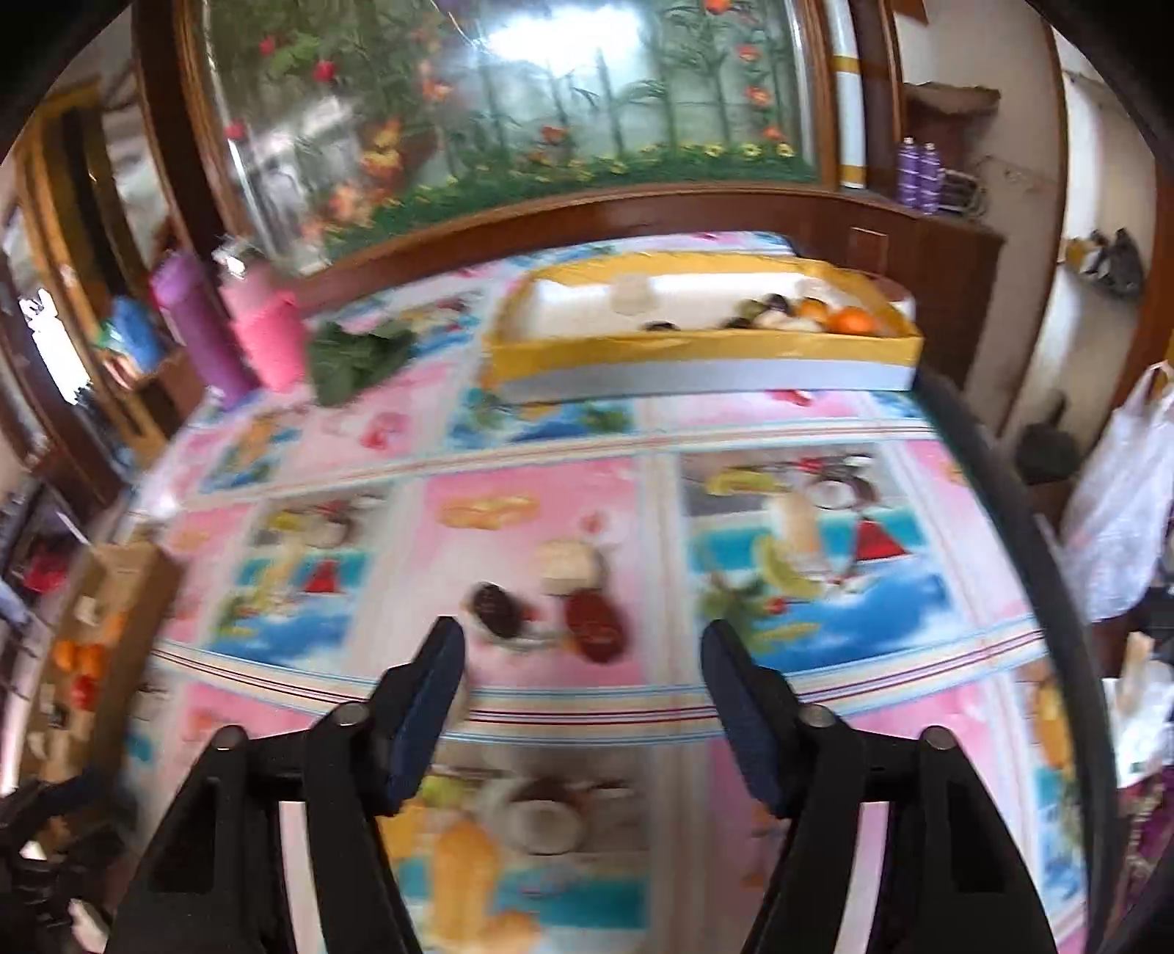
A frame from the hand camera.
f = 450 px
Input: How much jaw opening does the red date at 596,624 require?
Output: The breadth of the red date at 596,624 is about 21 millimetres.
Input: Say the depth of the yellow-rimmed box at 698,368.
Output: The camera is separated from the yellow-rimmed box at 698,368 by 257 millimetres.
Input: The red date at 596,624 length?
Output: The longest measurement of the red date at 596,624 is around 31 millimetres.
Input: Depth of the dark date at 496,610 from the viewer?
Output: Measured from the camera, the dark date at 496,610 is 187 millimetres away.
